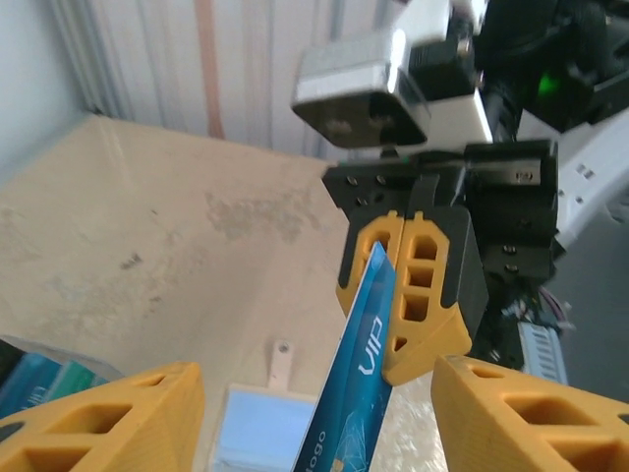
less depth (the surface at column 600, row 357 vs the surface at column 453, row 24): surface at column 453, row 24
the surface at column 407, row 344 or the surface at column 247, row 202 farther away: surface at column 247, row 202
the surface at column 85, row 185 distance from viewpoint (m): 0.616
the surface at column 429, row 374 distance from viewpoint (m): 0.440
camera-to-surface at column 222, row 285 distance (m): 0.503
dist the surface at column 247, row 202 to the surface at column 600, row 357 (m): 0.528
